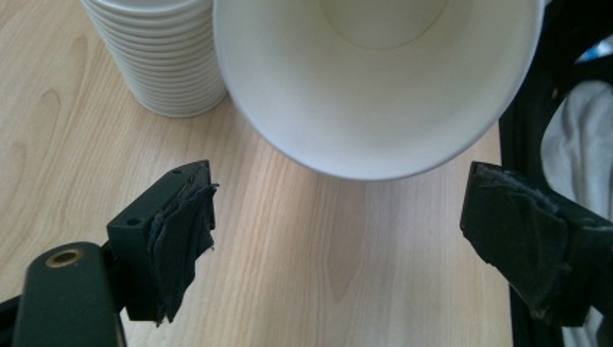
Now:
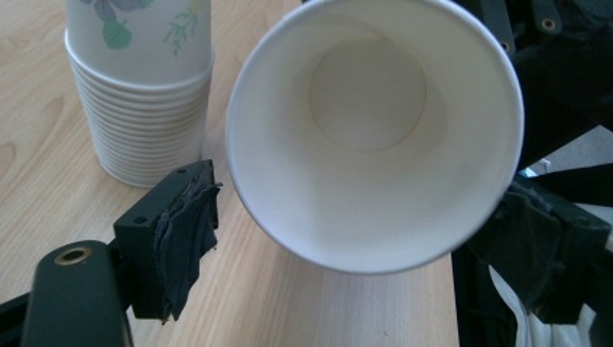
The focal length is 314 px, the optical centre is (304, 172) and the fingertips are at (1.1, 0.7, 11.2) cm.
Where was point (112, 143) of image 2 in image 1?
[140, 77]
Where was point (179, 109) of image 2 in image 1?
[194, 30]
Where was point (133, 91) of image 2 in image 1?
[143, 16]
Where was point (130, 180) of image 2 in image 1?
[166, 111]
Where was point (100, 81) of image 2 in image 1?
[109, 10]
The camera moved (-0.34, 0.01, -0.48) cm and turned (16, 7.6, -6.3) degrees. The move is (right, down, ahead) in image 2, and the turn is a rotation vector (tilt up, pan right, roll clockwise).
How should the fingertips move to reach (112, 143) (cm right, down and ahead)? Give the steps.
Match in image 1: (140, 77)
Lens distortion: small, but the parallax is too slight for a reliable depth
Depth by eye ≈ 18.8 cm
Right of the camera ≈ -11.7 cm
Down from the camera ≈ -1.8 cm
From the fingertips = (right, down, depth) − fingertips = (-11.7, -1.8, 18.8) − (1.1, 0.7, 11.2) = (-12.8, -2.5, 7.6) cm
Between the fingers? no
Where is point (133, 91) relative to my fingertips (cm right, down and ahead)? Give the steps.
Match in image 1: (143, 16)
Lens distortion: small
Corrected for the turn = (143, 16) rotated by (-16, -7.6, 6.3) degrees = (120, 89)
Shift in x = 120 − 133 = -13 px
Pixels from centre = 120 − 304 = -184 px
Depth = (focal length × move right − pixels from centre × move ahead) ÷ shift = (314 × (-0.34) − (-184) × (-0.48)) ÷ (-13) = (-106.76 − 88.32) ÷ (-13) = -195.08 ÷ (-13) = 15.0 cm
Right of the camera = (x − centre x) × depth ÷ focal length = (133 − 304) × 15.0 ÷ 314 = -8.2 cm
Down from the camera = (y − centre y) × depth ÷ focal length = (91 − 172) × 15.0 ÷ 314 = -3.9 cm
From the fingertips = (right, down, depth) − fingertips = (-8.2, -3.9, 15.0) − (1.1, 0.7, 11.2) = (-9.3, -4.6, 3.8) cm
Between the fingers? no
